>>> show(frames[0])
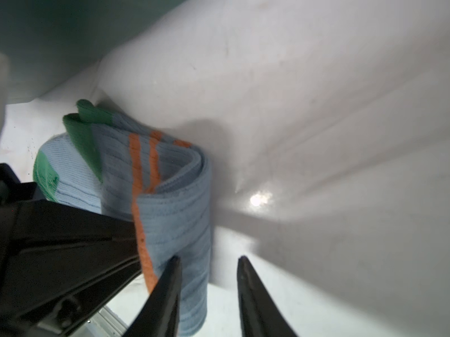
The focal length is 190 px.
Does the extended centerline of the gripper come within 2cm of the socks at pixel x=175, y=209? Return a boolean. False
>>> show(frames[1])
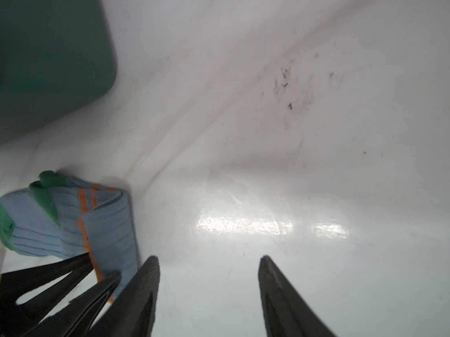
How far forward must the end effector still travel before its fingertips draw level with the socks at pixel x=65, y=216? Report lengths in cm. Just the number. 9.3
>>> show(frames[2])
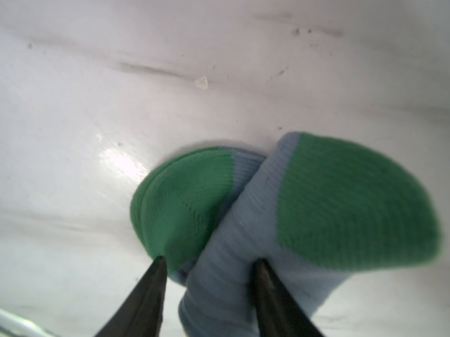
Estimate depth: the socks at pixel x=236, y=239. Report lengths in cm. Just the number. 8.4
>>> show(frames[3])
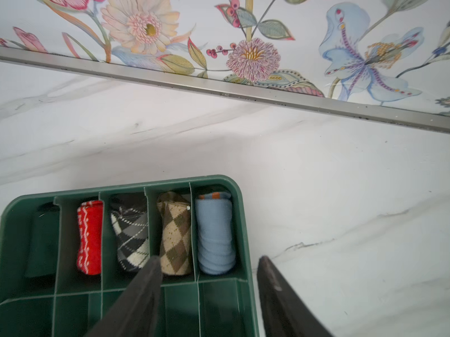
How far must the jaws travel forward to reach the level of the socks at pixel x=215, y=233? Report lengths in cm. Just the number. 11.3
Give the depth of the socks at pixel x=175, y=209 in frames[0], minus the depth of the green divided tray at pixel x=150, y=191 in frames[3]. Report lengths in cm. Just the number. -16.5
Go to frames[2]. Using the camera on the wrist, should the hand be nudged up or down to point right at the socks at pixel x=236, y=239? up
